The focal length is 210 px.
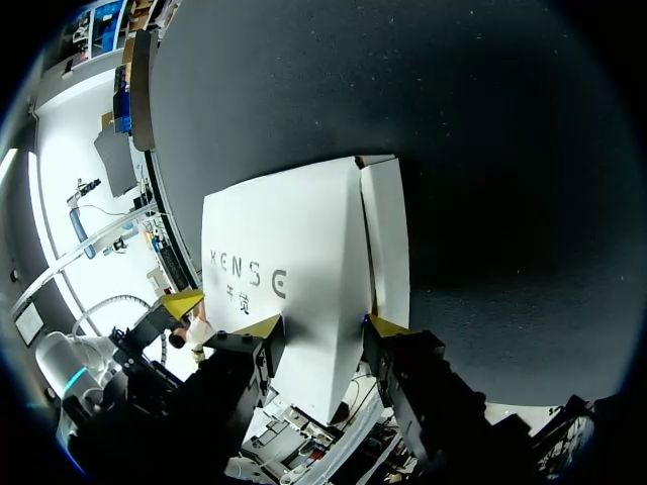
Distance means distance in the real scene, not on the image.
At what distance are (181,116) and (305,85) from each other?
30.5 centimetres

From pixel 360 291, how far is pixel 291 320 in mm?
46

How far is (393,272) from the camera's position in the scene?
0.361 feet

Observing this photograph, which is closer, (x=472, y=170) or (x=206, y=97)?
(x=472, y=170)

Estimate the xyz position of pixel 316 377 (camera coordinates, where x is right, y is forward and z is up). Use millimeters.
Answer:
(-5, 109, -80)

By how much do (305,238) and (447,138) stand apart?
0.088m

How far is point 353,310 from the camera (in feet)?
0.333

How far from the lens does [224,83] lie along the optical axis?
16.2 cm

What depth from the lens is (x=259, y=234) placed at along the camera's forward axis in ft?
0.430

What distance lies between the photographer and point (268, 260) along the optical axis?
126mm

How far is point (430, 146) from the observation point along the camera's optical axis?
0.092m

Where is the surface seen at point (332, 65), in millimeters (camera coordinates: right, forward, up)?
(4, 98, 111)

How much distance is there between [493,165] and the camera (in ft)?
0.243

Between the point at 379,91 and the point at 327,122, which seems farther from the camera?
the point at 327,122

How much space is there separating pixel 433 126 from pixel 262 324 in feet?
0.442

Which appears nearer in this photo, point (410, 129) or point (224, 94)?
point (410, 129)

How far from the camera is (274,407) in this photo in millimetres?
3977

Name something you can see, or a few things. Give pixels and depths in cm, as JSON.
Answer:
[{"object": "lid", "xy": [288, 263], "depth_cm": 11.4}]
